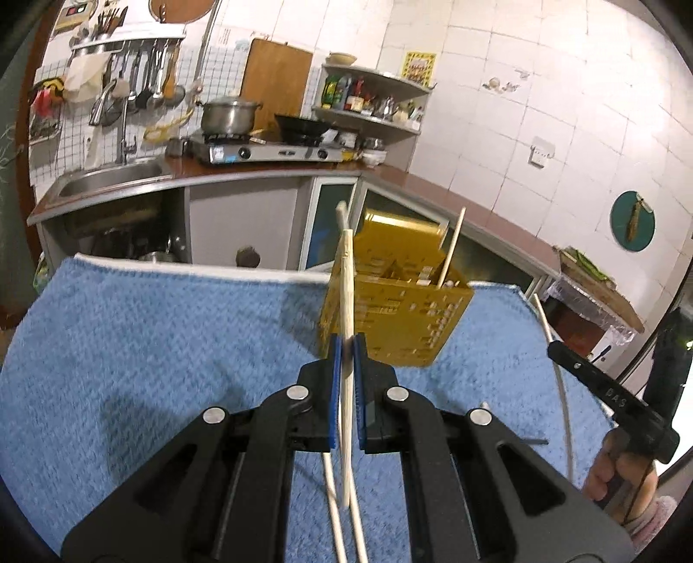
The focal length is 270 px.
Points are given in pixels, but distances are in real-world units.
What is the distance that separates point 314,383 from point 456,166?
1783 millimetres

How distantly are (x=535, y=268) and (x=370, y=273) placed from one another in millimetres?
915

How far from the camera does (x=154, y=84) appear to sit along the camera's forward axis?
28.60 inches

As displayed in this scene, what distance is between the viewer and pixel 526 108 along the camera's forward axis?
3.553ft

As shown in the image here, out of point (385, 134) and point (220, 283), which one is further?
point (385, 134)

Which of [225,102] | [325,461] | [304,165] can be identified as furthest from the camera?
[304,165]

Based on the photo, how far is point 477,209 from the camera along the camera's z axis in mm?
1334

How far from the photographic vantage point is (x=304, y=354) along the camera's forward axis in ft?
1.03

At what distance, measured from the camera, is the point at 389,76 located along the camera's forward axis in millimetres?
1308

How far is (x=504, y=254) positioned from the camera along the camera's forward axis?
3.170 feet

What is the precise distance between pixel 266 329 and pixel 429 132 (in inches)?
69.19

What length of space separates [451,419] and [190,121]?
5.003 feet

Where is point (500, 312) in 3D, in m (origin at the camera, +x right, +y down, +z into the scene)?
(0.333, 0.079, 0.505)

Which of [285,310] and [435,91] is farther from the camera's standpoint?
[435,91]

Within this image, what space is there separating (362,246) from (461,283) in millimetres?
126

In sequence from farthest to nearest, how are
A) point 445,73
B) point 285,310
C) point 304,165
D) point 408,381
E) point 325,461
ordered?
point 445,73
point 304,165
point 285,310
point 408,381
point 325,461

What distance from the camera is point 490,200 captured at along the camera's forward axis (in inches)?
56.78

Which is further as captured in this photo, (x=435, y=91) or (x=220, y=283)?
(x=435, y=91)

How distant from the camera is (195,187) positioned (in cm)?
81.9

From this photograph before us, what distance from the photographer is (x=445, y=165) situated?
1580mm

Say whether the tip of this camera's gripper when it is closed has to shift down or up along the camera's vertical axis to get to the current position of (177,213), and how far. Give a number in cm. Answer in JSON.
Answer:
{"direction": "up", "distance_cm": 27.1}

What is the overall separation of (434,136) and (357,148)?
1.840 ft

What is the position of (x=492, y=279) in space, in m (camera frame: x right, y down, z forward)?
(0.658, 0.015, 1.081)

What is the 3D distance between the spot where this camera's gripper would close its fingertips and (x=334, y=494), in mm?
166

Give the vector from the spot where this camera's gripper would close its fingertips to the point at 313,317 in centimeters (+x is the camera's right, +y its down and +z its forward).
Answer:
(-4.6, 2.3, 24.0)

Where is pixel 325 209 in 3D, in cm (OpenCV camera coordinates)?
(-10.6, -34.3, 134.7)

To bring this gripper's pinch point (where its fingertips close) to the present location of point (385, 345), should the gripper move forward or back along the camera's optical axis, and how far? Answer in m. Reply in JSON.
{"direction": "forward", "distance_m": 0.173}
